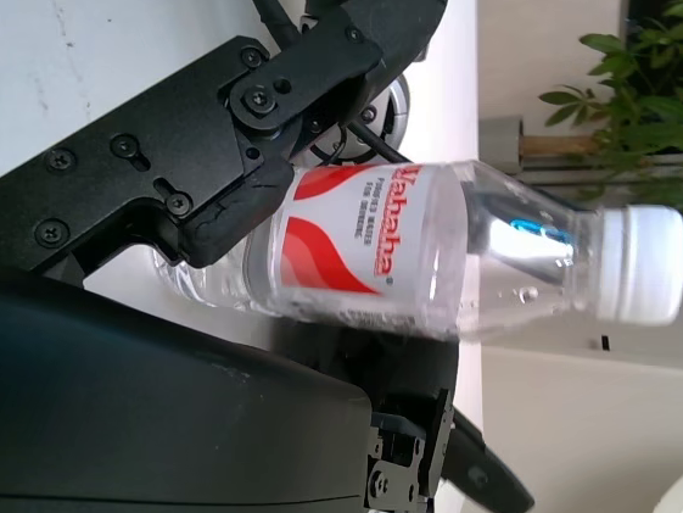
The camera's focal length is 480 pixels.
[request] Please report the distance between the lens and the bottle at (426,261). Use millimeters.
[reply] 130 mm
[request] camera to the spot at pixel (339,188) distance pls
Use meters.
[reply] 0.144 m
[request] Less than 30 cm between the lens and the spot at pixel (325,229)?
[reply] yes
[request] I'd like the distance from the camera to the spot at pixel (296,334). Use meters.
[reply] 0.262 m
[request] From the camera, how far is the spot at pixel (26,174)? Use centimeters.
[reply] 6.5 cm
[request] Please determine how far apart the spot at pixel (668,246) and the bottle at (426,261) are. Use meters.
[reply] 0.061 m
